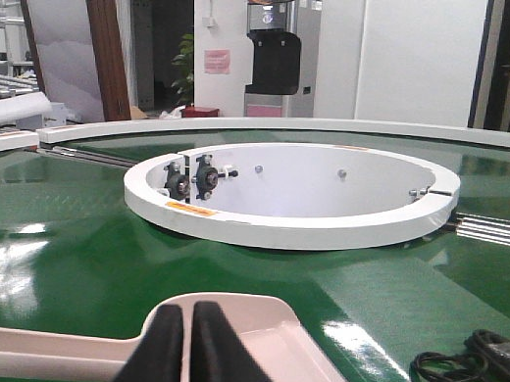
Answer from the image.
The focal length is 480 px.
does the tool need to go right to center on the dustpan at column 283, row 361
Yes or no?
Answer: Yes
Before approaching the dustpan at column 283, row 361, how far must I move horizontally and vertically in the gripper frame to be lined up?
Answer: 3.3 in to the right, 7.5 in down
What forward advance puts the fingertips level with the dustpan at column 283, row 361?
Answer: 8.9 in
